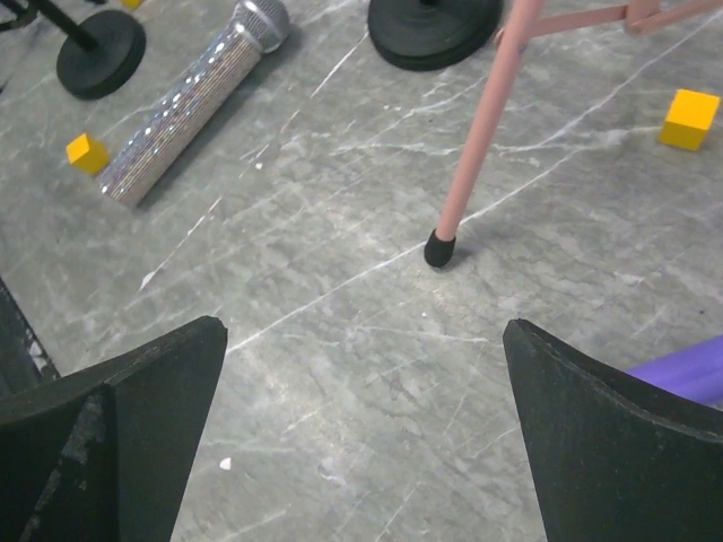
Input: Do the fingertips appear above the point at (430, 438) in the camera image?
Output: yes
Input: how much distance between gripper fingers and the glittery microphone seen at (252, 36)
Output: 376 millimeters
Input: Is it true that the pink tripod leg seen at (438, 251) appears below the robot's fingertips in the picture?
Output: no
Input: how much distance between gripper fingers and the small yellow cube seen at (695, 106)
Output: 286 millimeters
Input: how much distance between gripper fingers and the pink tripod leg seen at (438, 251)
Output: 195 millimeters
